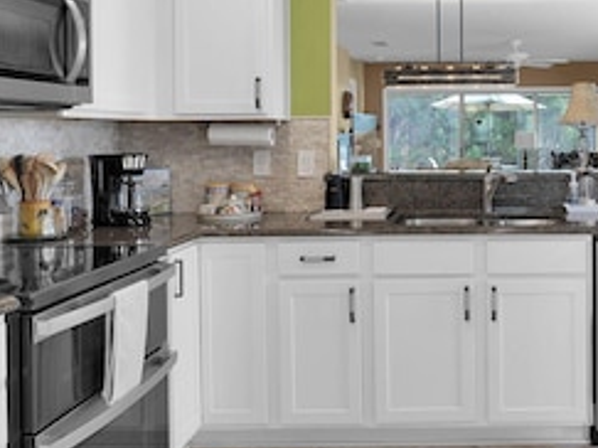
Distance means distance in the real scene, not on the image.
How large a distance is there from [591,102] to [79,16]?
244cm

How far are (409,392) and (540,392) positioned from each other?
53cm

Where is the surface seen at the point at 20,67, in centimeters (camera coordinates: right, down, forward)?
(-76, -46, 230)

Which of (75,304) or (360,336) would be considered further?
(360,336)

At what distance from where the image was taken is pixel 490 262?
9.27 ft

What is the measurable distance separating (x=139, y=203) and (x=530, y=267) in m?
1.66

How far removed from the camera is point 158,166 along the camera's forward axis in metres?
3.70

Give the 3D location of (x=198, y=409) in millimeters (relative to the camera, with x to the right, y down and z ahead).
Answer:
(-353, 721, 3157)

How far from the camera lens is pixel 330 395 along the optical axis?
3055 millimetres

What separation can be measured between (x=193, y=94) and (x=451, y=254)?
1.34 metres

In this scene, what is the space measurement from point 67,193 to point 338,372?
135cm

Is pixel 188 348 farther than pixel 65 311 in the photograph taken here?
Yes

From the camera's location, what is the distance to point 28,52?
233 centimetres

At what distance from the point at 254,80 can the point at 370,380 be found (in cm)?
137

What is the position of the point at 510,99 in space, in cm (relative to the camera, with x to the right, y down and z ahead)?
(313, -184, 1019)

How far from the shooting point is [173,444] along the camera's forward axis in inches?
115

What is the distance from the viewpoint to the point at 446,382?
116 inches

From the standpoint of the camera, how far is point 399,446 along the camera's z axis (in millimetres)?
3057

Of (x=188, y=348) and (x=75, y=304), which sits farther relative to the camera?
(x=188, y=348)

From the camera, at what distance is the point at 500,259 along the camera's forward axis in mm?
2812

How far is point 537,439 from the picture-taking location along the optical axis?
290cm
